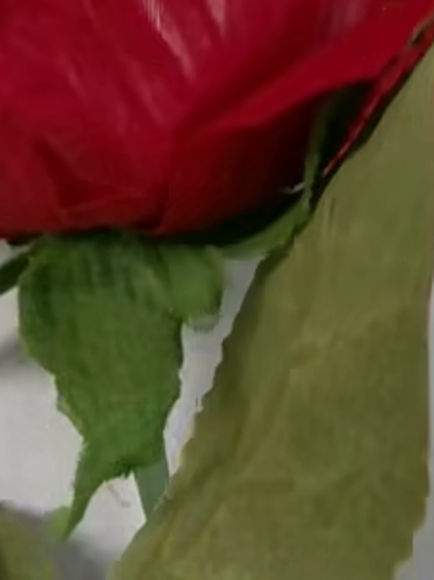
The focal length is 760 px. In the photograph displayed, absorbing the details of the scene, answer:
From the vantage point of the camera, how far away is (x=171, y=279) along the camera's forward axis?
7.8cm

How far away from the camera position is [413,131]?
63mm

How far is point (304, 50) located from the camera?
6.9cm

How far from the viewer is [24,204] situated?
0.235ft

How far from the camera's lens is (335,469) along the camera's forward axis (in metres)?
0.07

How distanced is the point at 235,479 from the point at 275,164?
31mm

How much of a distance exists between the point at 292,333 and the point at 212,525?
0.02m

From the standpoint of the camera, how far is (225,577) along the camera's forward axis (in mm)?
74

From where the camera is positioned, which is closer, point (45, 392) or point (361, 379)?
point (361, 379)

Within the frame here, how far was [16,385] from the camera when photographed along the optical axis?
4.50 inches

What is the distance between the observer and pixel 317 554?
0.07 meters

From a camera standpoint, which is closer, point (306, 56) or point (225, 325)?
point (306, 56)

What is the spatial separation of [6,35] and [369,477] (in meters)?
0.05

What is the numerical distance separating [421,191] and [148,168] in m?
0.02

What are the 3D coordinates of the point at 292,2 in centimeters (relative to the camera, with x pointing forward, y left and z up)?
(6.6, -0.7, 2.6)

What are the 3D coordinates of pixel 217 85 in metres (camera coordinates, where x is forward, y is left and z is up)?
(0.065, 0.000, 0.018)

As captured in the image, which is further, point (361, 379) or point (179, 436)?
point (179, 436)

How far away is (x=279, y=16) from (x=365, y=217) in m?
0.02

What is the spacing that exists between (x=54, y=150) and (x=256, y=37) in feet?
0.07

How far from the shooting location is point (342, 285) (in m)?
0.07

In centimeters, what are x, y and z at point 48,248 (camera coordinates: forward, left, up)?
(8.0, 1.8, 0.4)
